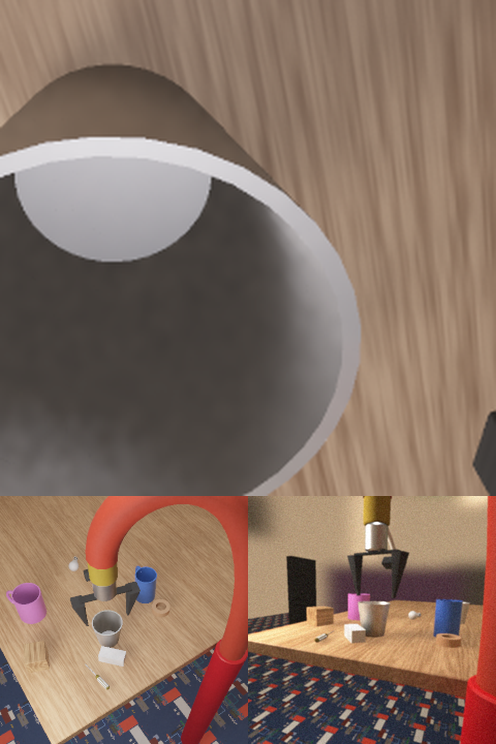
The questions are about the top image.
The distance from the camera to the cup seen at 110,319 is 18.7 cm.
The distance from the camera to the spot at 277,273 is 15.5 cm.
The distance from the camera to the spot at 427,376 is 25.0 cm.
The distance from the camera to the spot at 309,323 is 14.1 cm.
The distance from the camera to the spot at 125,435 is 15.9 cm.
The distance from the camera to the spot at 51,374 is 16.6 cm.
